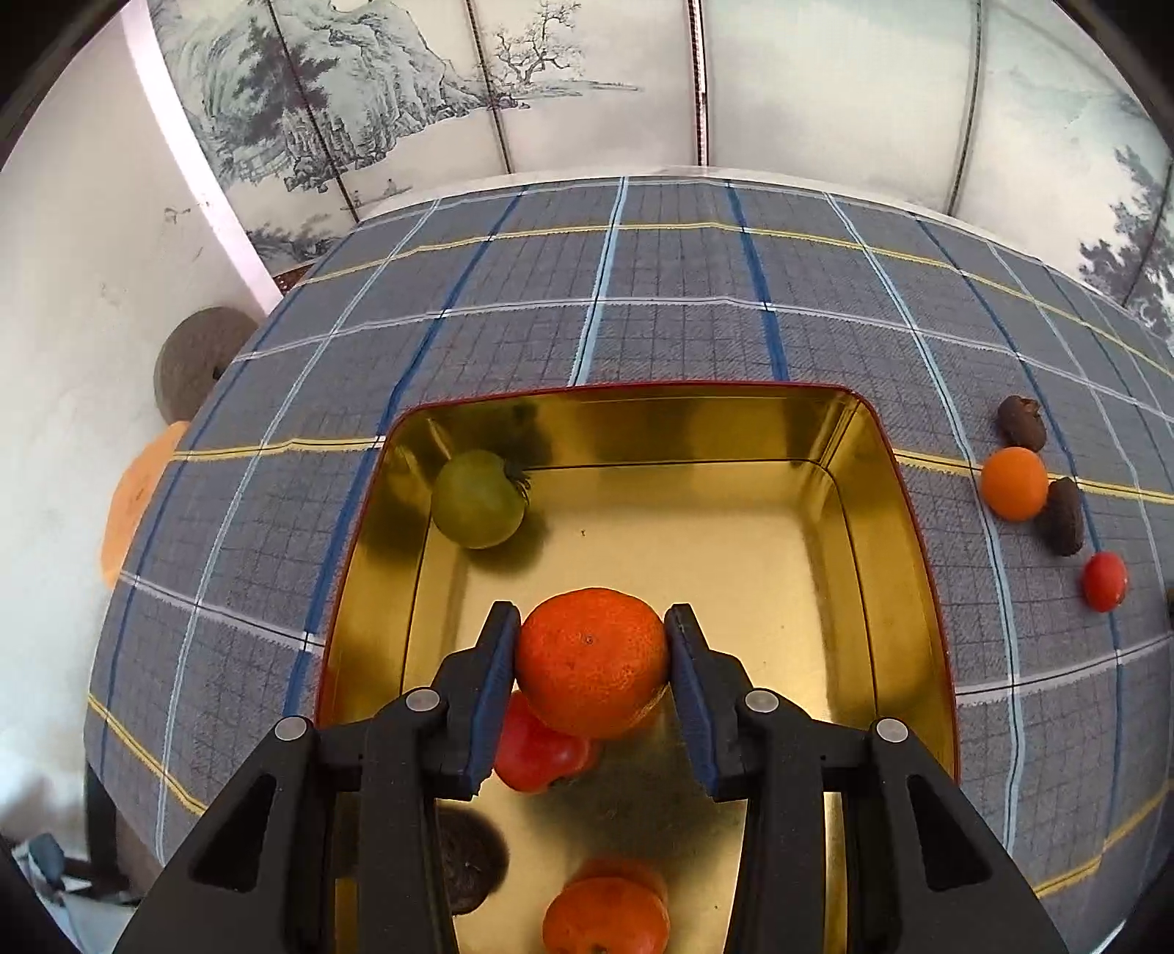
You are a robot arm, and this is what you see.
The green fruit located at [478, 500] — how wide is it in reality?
A gripper closing on the green fruit located at [478, 500] needs an opening of about 3.5 centimetres.

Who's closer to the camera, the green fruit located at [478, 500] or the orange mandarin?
Of the green fruit located at [478, 500] and the orange mandarin, the camera is closer to the orange mandarin.

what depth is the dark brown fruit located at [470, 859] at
As far as I can tell, the dark brown fruit located at [470, 859] is 10.3 centimetres from the camera.

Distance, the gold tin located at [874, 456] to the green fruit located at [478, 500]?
The segment joining the gold tin and the green fruit located at [478, 500] has a length of 14.0 centimetres.

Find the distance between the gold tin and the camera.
The depth of the gold tin is 13.3 centimetres.

